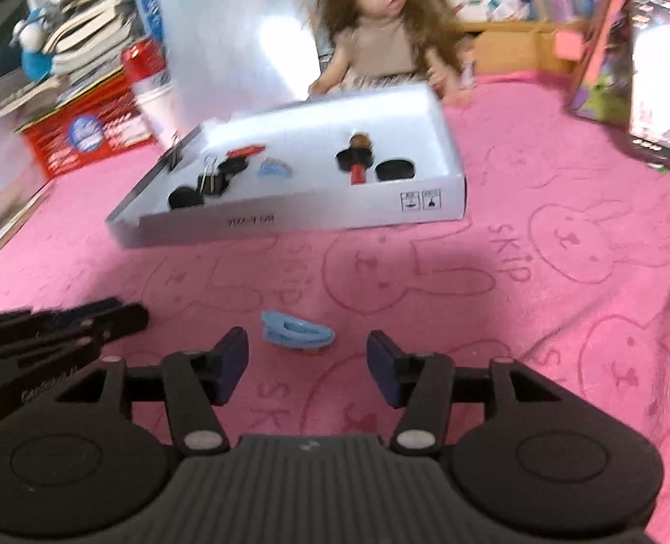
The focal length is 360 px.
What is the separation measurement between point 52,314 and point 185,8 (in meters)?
0.49

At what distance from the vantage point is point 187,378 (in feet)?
0.26

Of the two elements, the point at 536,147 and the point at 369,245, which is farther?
the point at 536,147

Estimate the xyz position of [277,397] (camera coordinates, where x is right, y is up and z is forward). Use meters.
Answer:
(-0.028, -0.062, 0.171)

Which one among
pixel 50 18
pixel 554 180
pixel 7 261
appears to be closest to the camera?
pixel 554 180

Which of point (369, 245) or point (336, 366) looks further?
point (369, 245)

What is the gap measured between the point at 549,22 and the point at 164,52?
596 mm

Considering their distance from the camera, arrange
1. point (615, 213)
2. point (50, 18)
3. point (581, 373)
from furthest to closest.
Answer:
1. point (50, 18)
2. point (615, 213)
3. point (581, 373)

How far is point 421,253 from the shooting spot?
22.6cm

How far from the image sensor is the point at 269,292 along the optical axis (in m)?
0.22

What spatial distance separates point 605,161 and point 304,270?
291 mm

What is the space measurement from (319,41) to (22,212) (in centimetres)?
58.9

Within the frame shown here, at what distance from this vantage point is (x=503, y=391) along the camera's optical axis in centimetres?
7.3

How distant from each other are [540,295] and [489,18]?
0.46 m

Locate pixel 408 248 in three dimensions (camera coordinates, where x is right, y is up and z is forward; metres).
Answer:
(0.048, 0.015, 0.232)

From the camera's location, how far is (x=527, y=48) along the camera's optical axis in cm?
41.4

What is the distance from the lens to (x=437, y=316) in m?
0.19

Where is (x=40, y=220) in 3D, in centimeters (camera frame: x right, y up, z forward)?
(-47.0, 7.5, 44.1)

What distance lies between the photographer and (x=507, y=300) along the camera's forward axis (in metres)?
0.18

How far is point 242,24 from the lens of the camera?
0.42m

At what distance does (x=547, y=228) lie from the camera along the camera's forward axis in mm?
217

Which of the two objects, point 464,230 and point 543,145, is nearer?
point 464,230

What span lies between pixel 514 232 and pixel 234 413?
0.663ft
